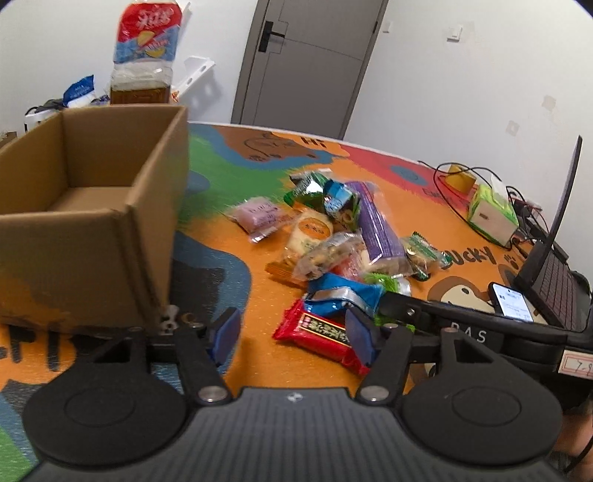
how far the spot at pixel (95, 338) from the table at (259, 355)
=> It comes to 11.2 cm.
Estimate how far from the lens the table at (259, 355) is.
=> Roughly 17.0 cm from the viewpoint.
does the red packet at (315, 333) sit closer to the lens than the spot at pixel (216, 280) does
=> yep
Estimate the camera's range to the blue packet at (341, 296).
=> Estimated at 18.7 cm.
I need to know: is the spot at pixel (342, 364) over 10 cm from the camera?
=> yep
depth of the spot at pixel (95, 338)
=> The depth is 13.9 cm.
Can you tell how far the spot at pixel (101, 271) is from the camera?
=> Somewhere near 9.7 cm.
